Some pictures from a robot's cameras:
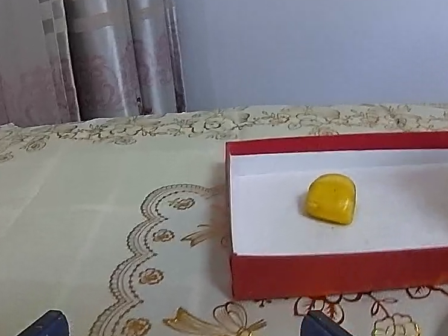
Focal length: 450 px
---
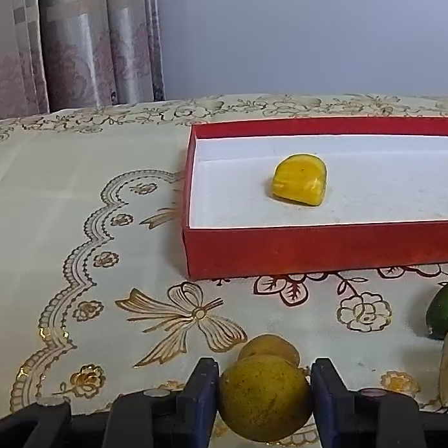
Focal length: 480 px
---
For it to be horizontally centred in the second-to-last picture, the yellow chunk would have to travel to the left.
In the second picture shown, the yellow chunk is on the right.
